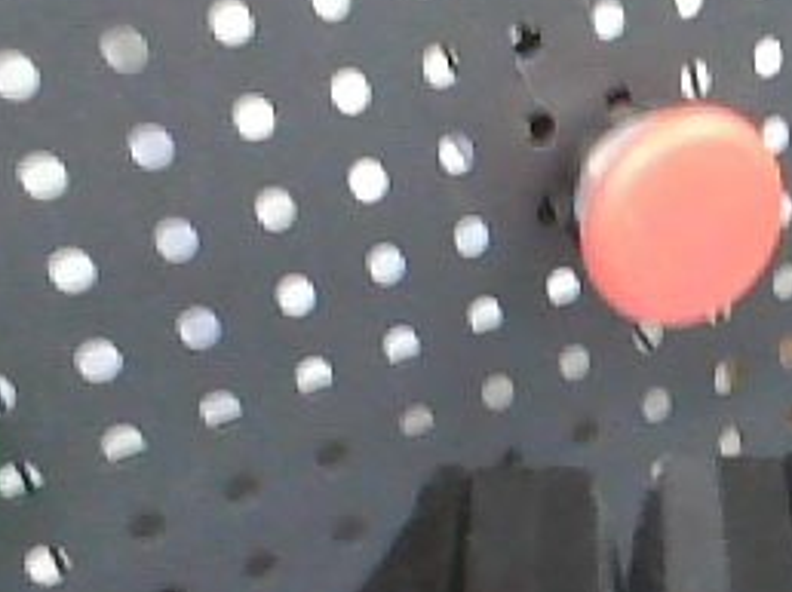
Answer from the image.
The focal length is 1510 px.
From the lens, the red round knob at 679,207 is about 25.9 centimetres away.
